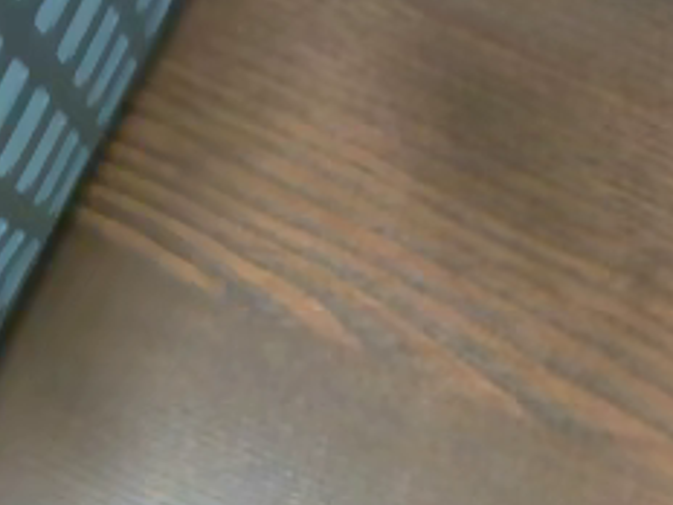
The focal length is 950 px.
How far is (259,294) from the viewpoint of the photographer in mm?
385

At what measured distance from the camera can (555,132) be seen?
0.394 metres

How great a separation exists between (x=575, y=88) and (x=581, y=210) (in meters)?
0.053

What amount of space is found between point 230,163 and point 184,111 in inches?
1.17

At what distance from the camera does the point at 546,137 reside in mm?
393

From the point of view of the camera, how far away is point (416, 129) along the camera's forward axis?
39.6 centimetres

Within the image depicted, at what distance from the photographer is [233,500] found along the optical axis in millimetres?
370

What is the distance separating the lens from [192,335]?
38.3 centimetres

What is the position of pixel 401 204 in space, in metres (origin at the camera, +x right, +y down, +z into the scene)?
(0.028, -0.020, 0.390)

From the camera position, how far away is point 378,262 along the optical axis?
386 millimetres

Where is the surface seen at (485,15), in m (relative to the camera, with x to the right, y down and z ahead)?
(0.065, -0.102, 0.404)

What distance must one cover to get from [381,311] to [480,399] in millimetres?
53

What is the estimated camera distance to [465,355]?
0.378 meters

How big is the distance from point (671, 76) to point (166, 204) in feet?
0.723

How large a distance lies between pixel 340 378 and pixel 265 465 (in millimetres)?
45

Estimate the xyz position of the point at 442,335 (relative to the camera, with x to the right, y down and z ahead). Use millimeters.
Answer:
(44, 34, 380)

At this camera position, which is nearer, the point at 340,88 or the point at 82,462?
the point at 82,462

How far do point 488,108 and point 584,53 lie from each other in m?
0.049

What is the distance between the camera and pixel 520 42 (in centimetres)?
40.2
